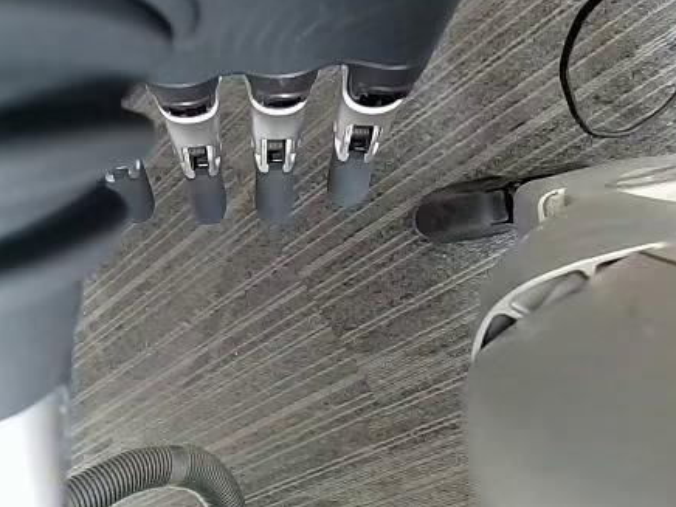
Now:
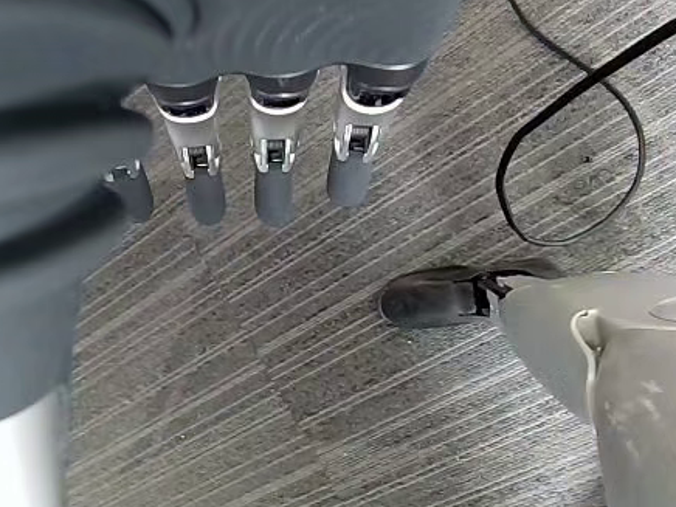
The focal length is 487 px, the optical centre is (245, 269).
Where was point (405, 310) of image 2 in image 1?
[438, 225]
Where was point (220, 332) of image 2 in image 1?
[264, 257]
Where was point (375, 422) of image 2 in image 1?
[412, 334]
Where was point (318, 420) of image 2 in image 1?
[358, 335]
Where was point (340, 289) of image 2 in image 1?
[375, 208]
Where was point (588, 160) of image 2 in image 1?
[629, 54]
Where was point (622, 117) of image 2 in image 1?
[668, 4]
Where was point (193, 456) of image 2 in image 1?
[245, 370]
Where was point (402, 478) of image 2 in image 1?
[439, 384]
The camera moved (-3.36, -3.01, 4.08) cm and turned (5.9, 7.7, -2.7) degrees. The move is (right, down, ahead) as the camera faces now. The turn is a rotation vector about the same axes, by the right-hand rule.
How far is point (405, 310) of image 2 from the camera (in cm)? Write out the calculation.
Match in image 1: (438, 225)
Lens distortion: small
Without the rotation = (438, 225) rotated by (-5.9, -7.7, 2.7) degrees = (366, 283)
Shift in x = 366 - 405 = -39 px
Pixels from centre = 366 - 245 = 121 px
Depth = (focal length * move right - pixels from centre * move ahead) / shift = (487 * (-3.36) - 121 * 4.08) / (-39) = (-1636.32 - 493.68) / (-39) = -2130 / (-39) = 54.6 cm
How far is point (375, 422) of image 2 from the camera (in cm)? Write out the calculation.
Match in image 1: (412, 334)
Lens distortion: small
Without the rotation = (412, 334) rotated by (-5.9, -7.7, 2.7) degrees = (340, 389)
Shift in x = 340 - 375 = -35 px
Pixels from centre = 340 - 245 = 95 px
Depth = (focal length * move right - pixels from centre * move ahead) / shift = (487 * (-3.36) - 95 * 4.08) / (-35) = (-1636.32 - 387.6) / (-35) = -2023.92 / (-35) = 57.8 cm
